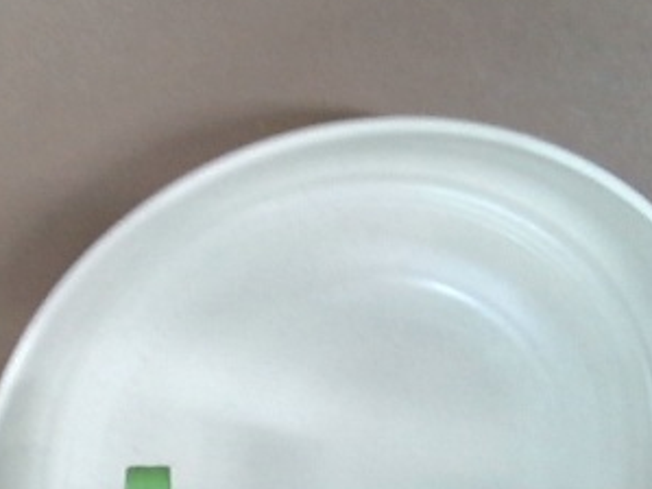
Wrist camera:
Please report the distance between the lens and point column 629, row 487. 23.8 cm
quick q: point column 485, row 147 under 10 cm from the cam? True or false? False
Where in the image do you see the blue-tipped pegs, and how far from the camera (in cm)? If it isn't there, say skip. skip
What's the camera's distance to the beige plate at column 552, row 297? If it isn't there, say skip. 22.3 cm
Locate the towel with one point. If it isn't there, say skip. skip
